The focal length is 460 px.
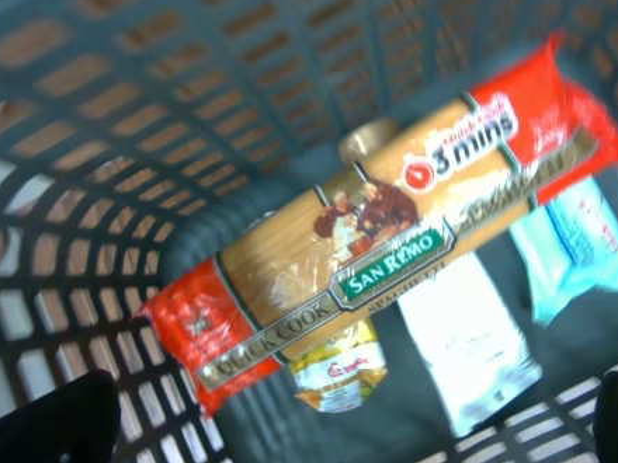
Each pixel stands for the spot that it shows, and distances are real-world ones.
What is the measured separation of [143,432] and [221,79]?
0.204m

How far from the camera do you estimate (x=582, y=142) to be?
0.253 meters

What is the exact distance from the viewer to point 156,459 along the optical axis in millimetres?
270

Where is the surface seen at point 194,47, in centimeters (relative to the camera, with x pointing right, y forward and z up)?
(-5.0, 20.5, 8.1)

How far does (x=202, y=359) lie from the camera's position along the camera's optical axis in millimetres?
288

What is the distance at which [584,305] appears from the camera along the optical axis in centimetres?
29.7

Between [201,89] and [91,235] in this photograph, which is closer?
[201,89]

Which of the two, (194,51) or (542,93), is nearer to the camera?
(194,51)

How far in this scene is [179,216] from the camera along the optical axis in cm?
35.1

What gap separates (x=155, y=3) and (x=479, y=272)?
0.232 metres

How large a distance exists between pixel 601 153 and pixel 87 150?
28.3cm

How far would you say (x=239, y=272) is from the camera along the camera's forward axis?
0.284 metres

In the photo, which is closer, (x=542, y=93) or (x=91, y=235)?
(x=542, y=93)

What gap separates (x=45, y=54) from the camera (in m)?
0.178

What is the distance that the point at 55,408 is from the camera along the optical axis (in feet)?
0.264

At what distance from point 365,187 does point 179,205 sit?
0.471 ft

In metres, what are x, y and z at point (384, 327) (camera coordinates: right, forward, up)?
(0.056, 0.331, -0.071)

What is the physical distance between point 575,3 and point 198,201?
0.939ft

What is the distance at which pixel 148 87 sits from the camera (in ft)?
0.708

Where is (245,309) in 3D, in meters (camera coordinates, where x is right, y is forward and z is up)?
(-0.038, 0.282, -0.048)

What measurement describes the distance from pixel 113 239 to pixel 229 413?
0.502ft

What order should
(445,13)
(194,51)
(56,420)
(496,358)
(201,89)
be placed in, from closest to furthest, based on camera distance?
(56,420), (194,51), (201,89), (445,13), (496,358)

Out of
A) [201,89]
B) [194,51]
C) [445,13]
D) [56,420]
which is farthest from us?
[445,13]
